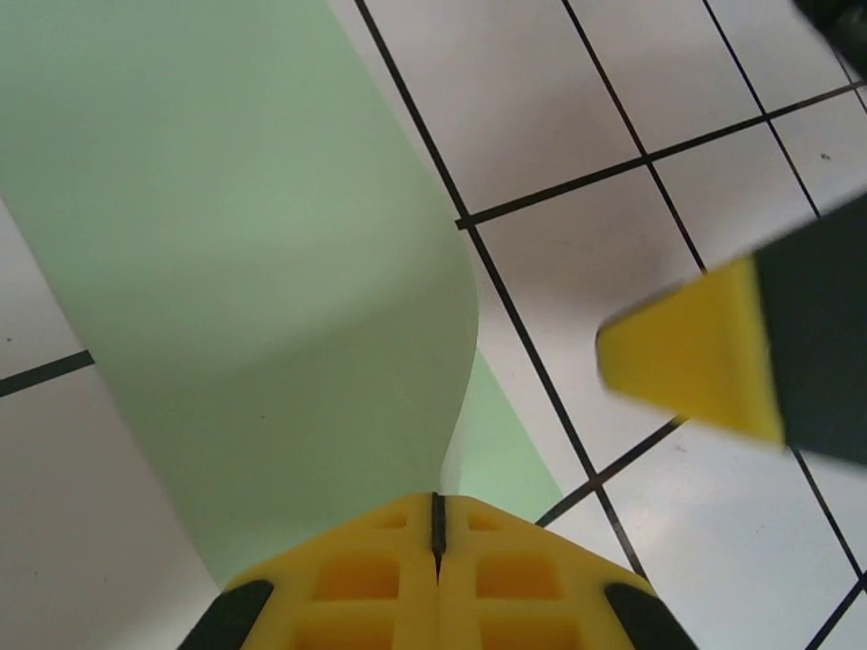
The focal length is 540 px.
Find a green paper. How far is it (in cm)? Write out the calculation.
Position in the image: (230, 213)
Opposite edges: (73, 325), (407, 142)
Span in the image = sqrt((407 - 73)^2 + (325 - 142)^2) = 381 px
Real span: about 11.5 cm
Distance = focal length * real span / span in the image = 540 * 11.5 / 381 = 16.3 cm
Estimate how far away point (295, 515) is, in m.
0.14
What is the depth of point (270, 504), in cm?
14.2
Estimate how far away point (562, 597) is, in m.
0.06
